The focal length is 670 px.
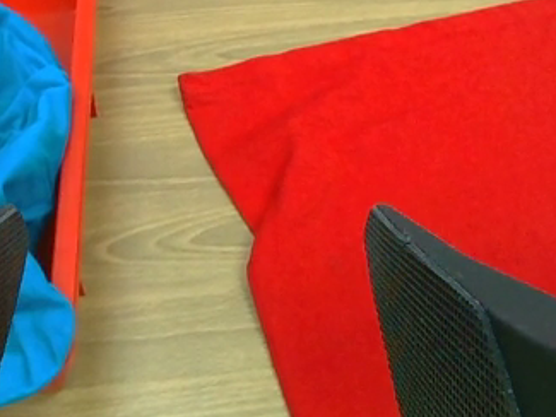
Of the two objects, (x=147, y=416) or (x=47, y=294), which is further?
(x=147, y=416)

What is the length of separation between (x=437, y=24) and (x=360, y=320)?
0.941 ft

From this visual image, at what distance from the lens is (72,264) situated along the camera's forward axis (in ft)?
1.177

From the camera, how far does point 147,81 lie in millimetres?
528

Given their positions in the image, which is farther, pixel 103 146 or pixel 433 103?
pixel 433 103

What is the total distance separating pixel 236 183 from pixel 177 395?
153mm

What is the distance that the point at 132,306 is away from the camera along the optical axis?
43.2 centimetres

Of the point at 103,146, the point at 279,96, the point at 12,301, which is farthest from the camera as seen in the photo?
the point at 279,96

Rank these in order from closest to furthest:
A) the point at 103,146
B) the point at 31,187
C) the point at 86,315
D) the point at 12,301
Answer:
the point at 12,301
the point at 31,187
the point at 86,315
the point at 103,146

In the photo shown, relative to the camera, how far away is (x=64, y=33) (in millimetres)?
543

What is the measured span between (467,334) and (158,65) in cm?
47.8

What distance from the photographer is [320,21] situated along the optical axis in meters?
0.578

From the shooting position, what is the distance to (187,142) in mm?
500

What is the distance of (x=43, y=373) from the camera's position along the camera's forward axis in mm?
311

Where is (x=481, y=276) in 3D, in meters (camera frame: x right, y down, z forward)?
(0.031, 0.010, 0.106)

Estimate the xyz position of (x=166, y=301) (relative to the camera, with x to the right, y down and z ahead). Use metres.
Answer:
(-0.072, 0.059, 0.435)

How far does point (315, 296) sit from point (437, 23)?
0.933ft

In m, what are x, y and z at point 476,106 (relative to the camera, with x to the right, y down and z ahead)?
(0.156, -0.081, 0.537)

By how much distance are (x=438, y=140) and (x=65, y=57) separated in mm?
304

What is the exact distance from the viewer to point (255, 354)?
42.4cm

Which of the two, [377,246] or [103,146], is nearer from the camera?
[377,246]

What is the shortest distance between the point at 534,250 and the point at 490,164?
71mm

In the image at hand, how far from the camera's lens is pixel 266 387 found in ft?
1.359
